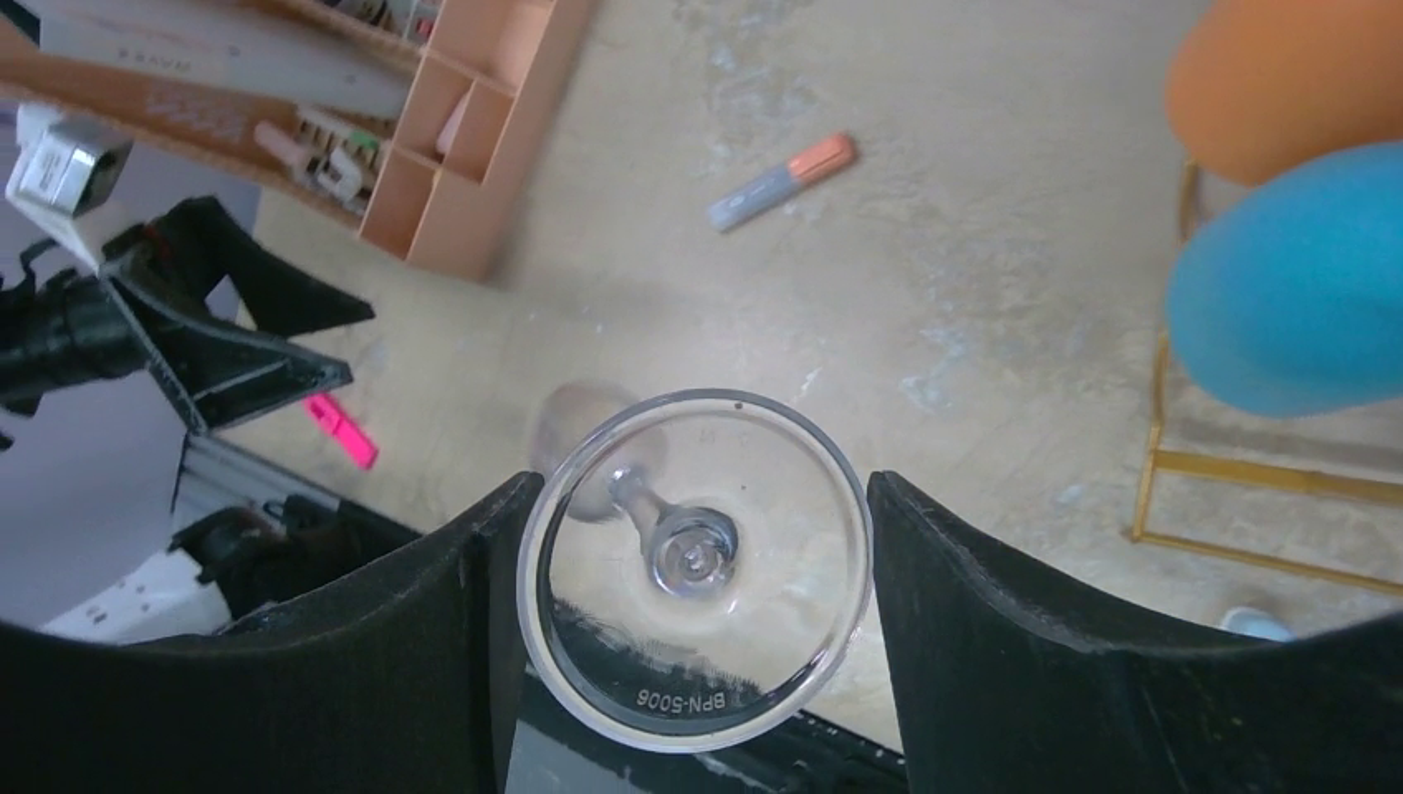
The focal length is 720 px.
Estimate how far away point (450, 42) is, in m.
0.584
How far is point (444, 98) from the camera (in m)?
0.605
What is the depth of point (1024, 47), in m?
0.474
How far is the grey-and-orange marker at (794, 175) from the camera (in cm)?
52.4
